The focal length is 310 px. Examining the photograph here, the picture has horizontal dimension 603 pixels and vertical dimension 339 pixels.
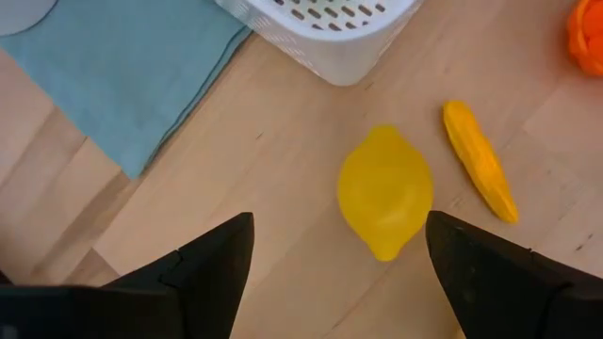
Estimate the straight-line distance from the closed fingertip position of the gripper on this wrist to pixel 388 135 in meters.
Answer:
0.052

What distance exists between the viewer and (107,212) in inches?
7.26

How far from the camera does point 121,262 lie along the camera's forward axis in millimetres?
183

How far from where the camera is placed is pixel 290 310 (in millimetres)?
170

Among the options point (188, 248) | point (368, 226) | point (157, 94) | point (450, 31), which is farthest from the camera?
point (157, 94)

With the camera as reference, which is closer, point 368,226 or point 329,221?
point 368,226

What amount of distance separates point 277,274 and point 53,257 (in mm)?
144

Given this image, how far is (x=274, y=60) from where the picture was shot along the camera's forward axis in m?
0.170

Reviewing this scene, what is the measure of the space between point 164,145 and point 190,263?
133 millimetres

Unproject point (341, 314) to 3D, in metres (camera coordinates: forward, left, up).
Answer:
(0.166, -0.020, -0.078)

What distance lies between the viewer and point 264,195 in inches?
6.73

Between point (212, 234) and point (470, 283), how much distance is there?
66 mm

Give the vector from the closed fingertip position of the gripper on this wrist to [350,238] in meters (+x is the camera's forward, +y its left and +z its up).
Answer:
(0.055, -0.015, -0.017)

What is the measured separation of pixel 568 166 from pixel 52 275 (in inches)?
11.83

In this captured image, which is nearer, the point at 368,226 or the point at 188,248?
the point at 188,248

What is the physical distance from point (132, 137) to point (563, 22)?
239 mm

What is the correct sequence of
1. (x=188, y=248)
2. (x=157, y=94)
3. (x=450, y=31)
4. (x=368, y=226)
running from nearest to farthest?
(x=188, y=248), (x=368, y=226), (x=450, y=31), (x=157, y=94)

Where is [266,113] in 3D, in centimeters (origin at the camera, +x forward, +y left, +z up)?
(17.1, 2.1, 3.3)

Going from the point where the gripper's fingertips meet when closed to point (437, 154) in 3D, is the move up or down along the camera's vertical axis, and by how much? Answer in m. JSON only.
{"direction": "up", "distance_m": 0.028}

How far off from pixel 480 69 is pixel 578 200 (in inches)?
3.18

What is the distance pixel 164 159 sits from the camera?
18.0 cm

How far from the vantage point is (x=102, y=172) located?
0.606 feet

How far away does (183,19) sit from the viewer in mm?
176

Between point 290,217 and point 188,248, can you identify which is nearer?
point 188,248

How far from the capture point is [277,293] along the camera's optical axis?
0.170 meters

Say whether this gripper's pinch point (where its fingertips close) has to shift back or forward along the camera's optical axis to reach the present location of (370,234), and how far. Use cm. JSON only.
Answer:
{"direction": "forward", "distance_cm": 2.6}

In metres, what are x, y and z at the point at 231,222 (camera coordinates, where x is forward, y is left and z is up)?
(0.093, 0.022, -0.015)
